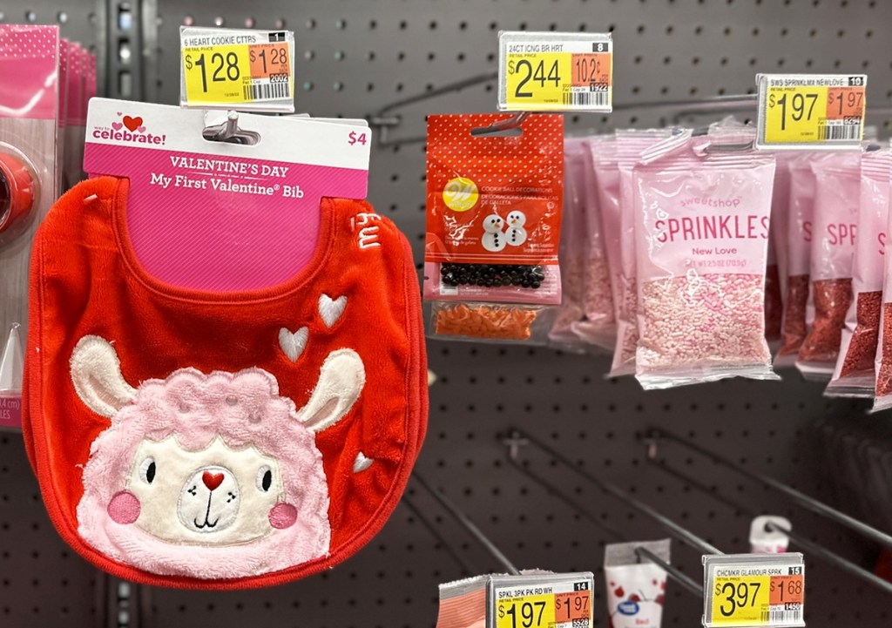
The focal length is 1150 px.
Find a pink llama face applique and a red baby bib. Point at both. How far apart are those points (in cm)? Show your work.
Pink llama face applique: pixel (208, 465), depth ≈ 58.8 cm
Red baby bib: pixel (219, 401), depth ≈ 59.8 cm
Difference across the image ≈ 3.2 cm
Depth difference = 59.8 − 58.8 = 1.0 cm
Straight-line distance = √(difference across the image² + depth difference²) = √(3.2² + 1.0²) = 3.4 cm
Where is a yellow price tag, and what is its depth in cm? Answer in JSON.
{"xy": [555, 71], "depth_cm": 56.6}
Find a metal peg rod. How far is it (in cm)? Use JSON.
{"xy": [629, 500], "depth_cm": 72.3}
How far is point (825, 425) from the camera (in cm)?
83.2
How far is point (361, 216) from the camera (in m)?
0.588
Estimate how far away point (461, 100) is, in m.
0.773
